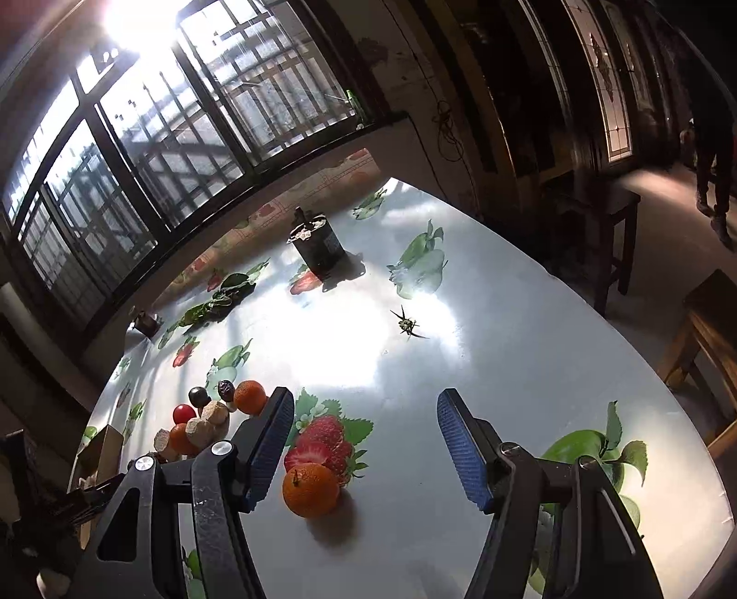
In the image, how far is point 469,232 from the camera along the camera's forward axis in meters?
0.23

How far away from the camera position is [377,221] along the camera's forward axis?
41.0 centimetres

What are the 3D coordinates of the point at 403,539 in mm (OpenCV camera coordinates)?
(21, 118, 116)

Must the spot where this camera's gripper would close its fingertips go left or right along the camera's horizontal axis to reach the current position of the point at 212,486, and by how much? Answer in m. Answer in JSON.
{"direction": "left", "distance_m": 0.041}

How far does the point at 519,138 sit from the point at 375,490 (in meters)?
1.25

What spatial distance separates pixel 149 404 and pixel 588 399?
1.765ft

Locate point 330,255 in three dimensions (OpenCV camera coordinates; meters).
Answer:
(-0.045, -0.084, 0.373)

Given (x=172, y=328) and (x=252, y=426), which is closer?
(x=252, y=426)

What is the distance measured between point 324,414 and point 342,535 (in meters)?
0.09

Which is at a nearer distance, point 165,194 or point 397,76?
point 397,76

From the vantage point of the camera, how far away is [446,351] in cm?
19.5

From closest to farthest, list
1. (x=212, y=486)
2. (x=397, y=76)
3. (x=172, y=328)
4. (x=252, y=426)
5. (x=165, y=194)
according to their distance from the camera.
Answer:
(x=212, y=486) < (x=252, y=426) < (x=172, y=328) < (x=397, y=76) < (x=165, y=194)

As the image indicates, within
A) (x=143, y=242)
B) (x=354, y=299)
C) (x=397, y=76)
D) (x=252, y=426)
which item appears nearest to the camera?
(x=252, y=426)

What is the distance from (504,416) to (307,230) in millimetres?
335

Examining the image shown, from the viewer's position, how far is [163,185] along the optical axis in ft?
3.55

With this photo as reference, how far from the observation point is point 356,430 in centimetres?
18.2

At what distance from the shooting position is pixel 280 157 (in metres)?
1.14

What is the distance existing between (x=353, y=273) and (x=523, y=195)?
107.4cm

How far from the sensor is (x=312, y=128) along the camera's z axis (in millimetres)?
1100

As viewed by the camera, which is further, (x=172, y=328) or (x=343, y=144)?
(x=343, y=144)

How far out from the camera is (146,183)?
1036 mm

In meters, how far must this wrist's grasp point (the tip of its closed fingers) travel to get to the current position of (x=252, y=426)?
0.06

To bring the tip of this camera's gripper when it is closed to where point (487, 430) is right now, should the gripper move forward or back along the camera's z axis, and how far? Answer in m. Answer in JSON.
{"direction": "back", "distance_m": 0.045}

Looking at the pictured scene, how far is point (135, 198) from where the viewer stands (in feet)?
3.43

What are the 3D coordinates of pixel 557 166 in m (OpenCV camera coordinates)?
(0.881, -0.692, 0.929)

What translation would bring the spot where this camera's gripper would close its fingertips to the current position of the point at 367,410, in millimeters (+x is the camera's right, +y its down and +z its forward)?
(1, 28, 61)

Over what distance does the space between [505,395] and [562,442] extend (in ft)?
0.16
